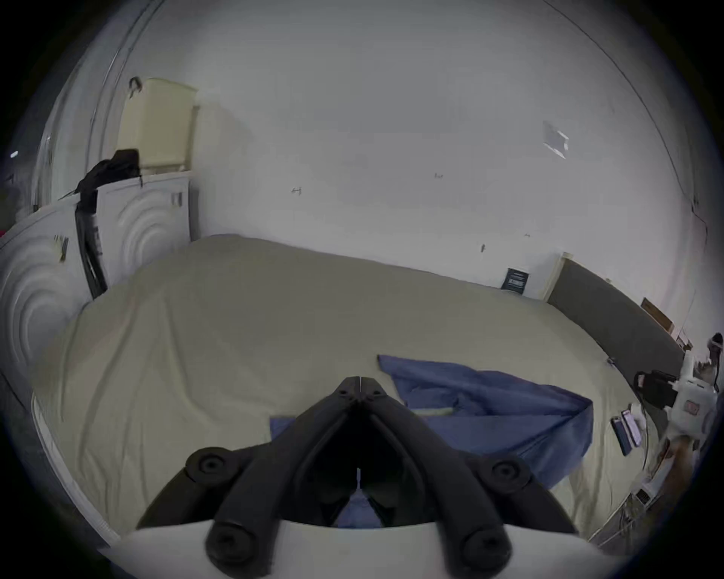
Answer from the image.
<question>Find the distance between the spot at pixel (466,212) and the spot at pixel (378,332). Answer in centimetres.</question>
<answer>I get 79.2 cm.</answer>
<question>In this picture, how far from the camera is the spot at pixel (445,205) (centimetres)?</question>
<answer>The spot at pixel (445,205) sits about 91.5 cm away.</answer>
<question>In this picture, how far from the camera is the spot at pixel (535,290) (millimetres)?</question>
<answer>Approximately 1084 mm.</answer>
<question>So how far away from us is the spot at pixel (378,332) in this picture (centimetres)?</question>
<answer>Around 50.5 cm.</answer>
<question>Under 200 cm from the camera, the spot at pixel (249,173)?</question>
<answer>Yes.</answer>
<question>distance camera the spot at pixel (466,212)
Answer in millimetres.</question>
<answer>Looks like 923 mm.</answer>
